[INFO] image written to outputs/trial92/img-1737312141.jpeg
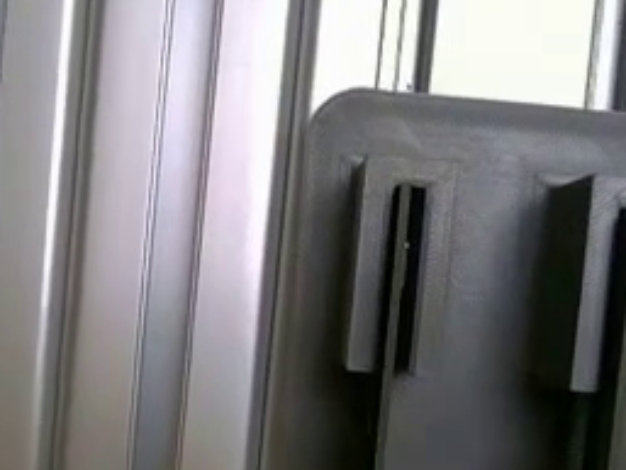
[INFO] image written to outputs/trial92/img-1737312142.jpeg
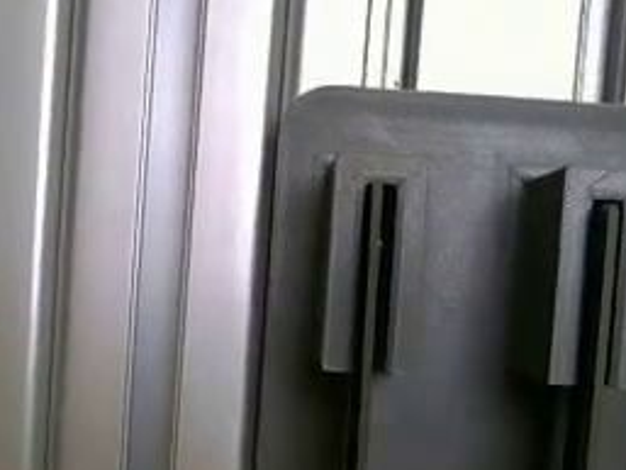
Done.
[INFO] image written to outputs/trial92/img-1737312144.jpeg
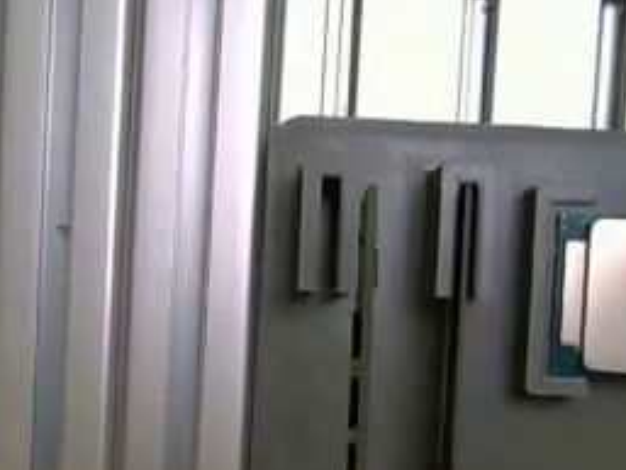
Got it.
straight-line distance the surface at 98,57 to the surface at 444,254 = 0.114m
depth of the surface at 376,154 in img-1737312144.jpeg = 0.278m
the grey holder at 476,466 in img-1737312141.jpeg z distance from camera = 0.174m
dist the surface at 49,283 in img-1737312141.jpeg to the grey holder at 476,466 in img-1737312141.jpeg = 0.086m
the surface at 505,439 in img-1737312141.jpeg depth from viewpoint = 0.175m
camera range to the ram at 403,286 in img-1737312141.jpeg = 0.160m
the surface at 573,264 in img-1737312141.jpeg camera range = 0.161m
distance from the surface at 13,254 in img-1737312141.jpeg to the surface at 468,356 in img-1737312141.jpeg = 0.087m
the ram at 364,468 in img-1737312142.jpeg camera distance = 0.161m
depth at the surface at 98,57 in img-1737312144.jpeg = 0.282m
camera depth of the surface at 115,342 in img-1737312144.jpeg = 0.277m
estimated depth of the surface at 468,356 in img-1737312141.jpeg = 0.176m
